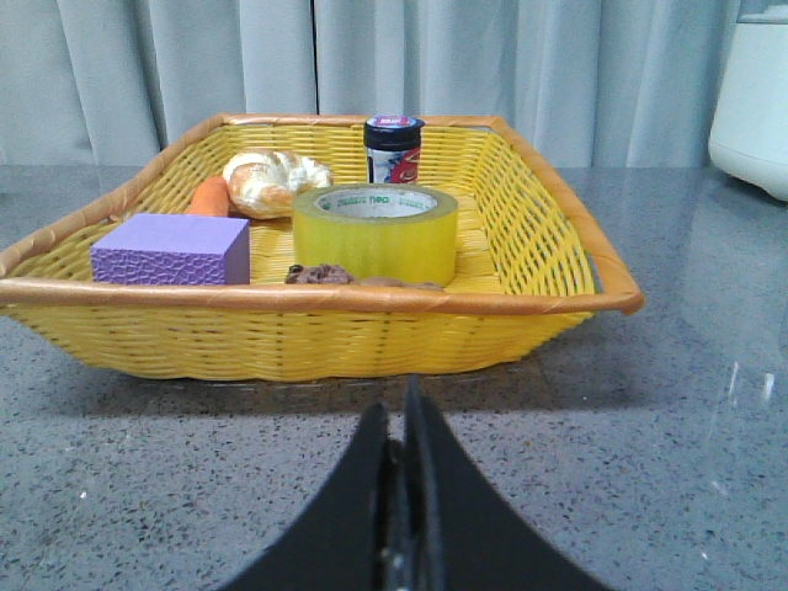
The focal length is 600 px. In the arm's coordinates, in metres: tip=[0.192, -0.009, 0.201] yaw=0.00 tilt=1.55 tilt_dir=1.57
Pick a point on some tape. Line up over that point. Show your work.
Tape: pixel (376, 230)
Where the gripper would land: below the picture
Error right in the picture ≈ -0.014 m
Error up in the picture ≈ 0.247 m
Picture right, in the arm's axes = (cos(yaw), sin(yaw)) = (cos(0.00), sin(0.00)) = (1.000, 0.000)
Picture up, in the arm's axes = (-sin(yaw), cos(yaw)) = (0.000, 1.000)
Move = error right · picture right + error up · picture up = -0.014 · (1.000, 0.000) + 0.247 · (0.000, 1.000) = (-0.014, 0.247) m
Target = tip + move = (0.192, -0.009) + (-0.014, 0.247) = (0.178, 0.238) m
Length of the move = √((-0.014)² + 0.247²) = 0.247 m
Already lined up (within 0.02 m)? 0.247 ≥ 0.02, so no
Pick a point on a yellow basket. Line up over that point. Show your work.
Yellow basket: pixel (369, 328)
Where the gripper would land: below the picture
Error right in the picture ≈ -0.014 m
Error up in the picture ≈ 0.138 m
Picture right, in the arm's axes = (cos(yaw), sin(yaw)) = (cos(0.00), sin(0.00)) = (1.000, 0.000)
Picture up, in the arm's axes = (-sin(yaw), cos(yaw)) = (0.000, 1.000)
Move = error right · picture right + error up · picture up = -0.014 · (1.000, 0.000) + 0.138 · (0.000, 1.000) = (-0.014, 0.138) m
Target = tip + move = (0.192, -0.009) + (-0.014, 0.138) = (0.178, 0.129) m
Length of the move = √((-0.014)² + 0.138²) = 0.139 m
Already lined up (within 0.02 m)? 0.139 ≥ 0.02, so no
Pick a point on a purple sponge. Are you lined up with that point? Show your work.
Purple sponge: pixel (174, 249)
Where the gripper would land: below the picture
Error right in the picture ≈ -0.104 m
Error up in the picture ≈ 0.169 m
Picture right, in the arm's axes = (cos(yaw), sin(yaw)) = (cos(0.00), sin(0.00)) = (1.000, 0.000)
Picture up, in the arm's axes = (-sin(yaw), cos(yaw)) = (0.000, 1.000)
Move = error right · picture right + error up · picture up = -0.104 · (1.000, 0.000) + 0.169 · (0.000, 1.000) = (-0.104, 0.169) m
Target = tip + move = (0.192, -0.009) + (-0.104, 0.169) = (0.088, 0.160) m
Length of the move = √((-0.104)² + 0.169²) = 0.198 m
Lined up (within 0.02 m)? 0.198 ≥ 0.02, so no
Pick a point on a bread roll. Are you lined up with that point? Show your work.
Bread roll: pixel (273, 179)
Where the gripper would land: below the picture
Error right in the picture ≈ -0.102 m
Error up in the picture ≈ 0.393 m
Picture right, in the arm's axes = (cos(yaw), sin(yaw)) = (cos(0.00), sin(0.00)) = (1.000, 0.000)
Picture up, in the arm's axes = (-sin(yaw), cos(yaw)) = (0.000, 1.000)
Move = error right · picture right + error up · picture up = -0.102 · (1.000, 0.000) + 0.393 · (0.000, 1.000) = (-0.102, 0.393) m
Target = tip + move = (0.192, -0.009) + (-0.102, 0.393) = (0.090, 0.384) m
Length of the move = √((-0.102)² + 0.393²) = 0.406 m
Lined up (within 0.02 m)? 0.406 ≥ 0.02, so no
